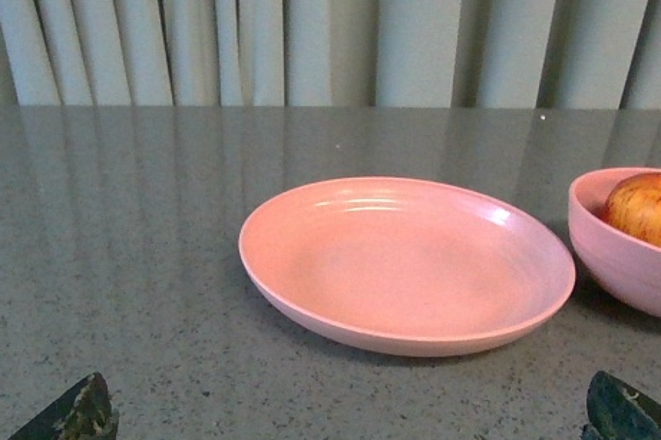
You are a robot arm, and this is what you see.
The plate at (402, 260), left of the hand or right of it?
right

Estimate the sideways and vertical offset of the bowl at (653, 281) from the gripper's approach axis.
right by 17.4 centimeters / down by 8.1 centimeters

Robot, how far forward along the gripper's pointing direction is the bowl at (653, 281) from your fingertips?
16.2 centimeters

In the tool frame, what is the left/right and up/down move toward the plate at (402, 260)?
right by 6.6 centimeters / down by 11.5 centimeters

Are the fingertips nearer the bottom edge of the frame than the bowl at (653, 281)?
yes

